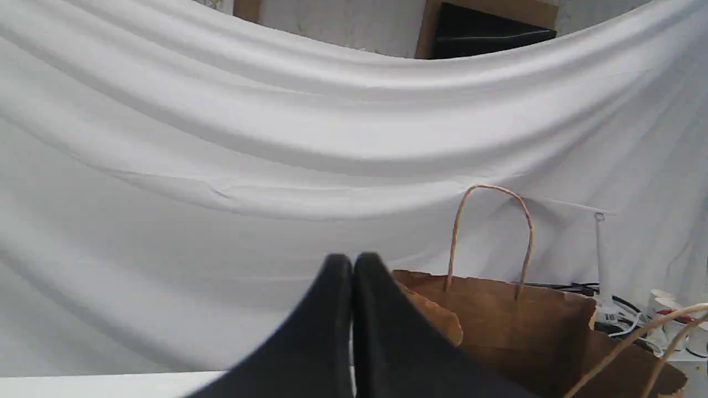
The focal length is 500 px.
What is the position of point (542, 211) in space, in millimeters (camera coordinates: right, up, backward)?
(592, -127, -1527)

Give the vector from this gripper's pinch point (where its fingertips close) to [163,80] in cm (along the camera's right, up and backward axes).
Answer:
(-36.0, 20.2, -84.9)

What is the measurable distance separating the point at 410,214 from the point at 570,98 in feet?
1.759

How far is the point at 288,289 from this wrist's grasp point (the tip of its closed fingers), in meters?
1.157

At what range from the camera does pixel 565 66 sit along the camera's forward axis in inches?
50.90

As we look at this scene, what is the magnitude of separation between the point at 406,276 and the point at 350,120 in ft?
2.385

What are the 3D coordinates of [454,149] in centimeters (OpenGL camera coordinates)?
(26.6, 5.1, -124.1)

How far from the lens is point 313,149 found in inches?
43.65

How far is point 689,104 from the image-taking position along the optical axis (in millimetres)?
1558

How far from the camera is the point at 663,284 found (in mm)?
1764

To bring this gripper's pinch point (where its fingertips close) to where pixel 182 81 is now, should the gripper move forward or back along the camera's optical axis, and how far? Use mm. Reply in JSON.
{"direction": "forward", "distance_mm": 862}

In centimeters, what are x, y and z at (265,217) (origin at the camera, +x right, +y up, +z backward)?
(-18.6, -10.7, -112.2)

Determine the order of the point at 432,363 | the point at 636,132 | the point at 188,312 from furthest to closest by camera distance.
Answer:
the point at 636,132 > the point at 188,312 > the point at 432,363

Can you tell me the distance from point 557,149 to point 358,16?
2.564 meters

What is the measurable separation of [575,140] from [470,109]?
0.386 m

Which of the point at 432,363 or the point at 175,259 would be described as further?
the point at 175,259

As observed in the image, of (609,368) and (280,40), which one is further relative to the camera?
(280,40)

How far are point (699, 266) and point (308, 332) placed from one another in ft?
6.877

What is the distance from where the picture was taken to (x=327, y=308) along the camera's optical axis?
0.088m

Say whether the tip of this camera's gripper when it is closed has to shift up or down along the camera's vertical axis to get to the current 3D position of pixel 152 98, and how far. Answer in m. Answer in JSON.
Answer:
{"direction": "up", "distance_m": 0.168}

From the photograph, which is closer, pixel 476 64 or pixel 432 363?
pixel 432 363

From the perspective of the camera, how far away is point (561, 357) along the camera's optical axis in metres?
0.471

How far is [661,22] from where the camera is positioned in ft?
4.515

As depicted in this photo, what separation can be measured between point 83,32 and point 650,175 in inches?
64.14

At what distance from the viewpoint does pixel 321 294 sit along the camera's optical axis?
0.307ft

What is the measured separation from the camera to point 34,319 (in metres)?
1.020

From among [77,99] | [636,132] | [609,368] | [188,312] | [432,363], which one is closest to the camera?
[432,363]
